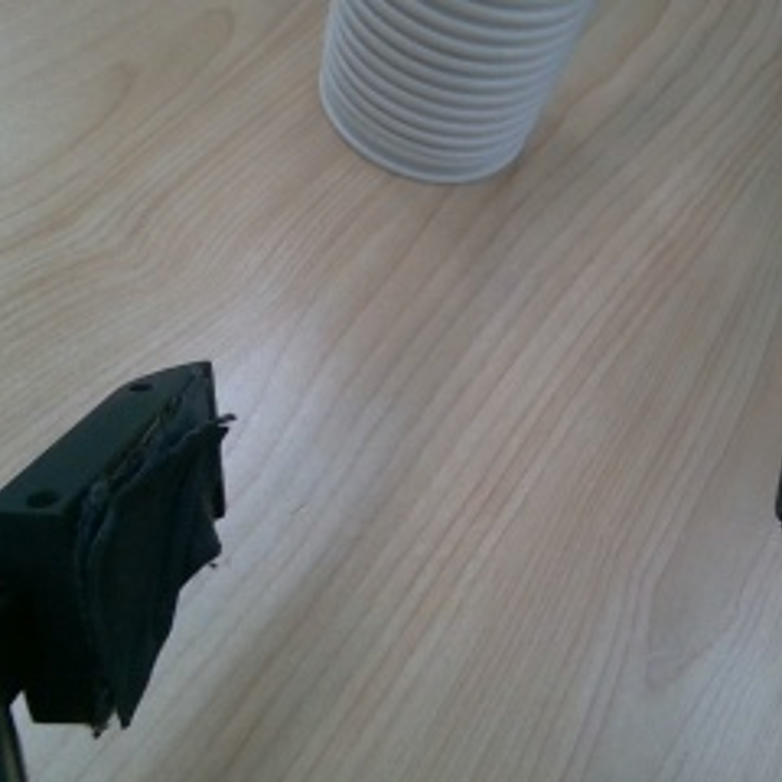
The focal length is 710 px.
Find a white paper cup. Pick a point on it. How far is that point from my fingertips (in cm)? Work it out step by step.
Where the fingertips would meet: at (492, 403), depth: about 11.2 cm
White paper cup: at (441, 70), depth: about 18.8 cm
Ahead = object depth - fingertip depth = 18.8 - 11.2 = 7.6 cm
Right of the fingertips: about -0.7 cm
Down from the fingertips: about -8.7 cm
Distance = sqrt(ahead^2 + right^2 + down^2) = sqrt(7.6^2 + (-0.7)^2 + (-8.7)^2) = 11.6 cm
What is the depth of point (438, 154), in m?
0.21
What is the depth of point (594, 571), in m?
0.18
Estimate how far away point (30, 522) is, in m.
0.06
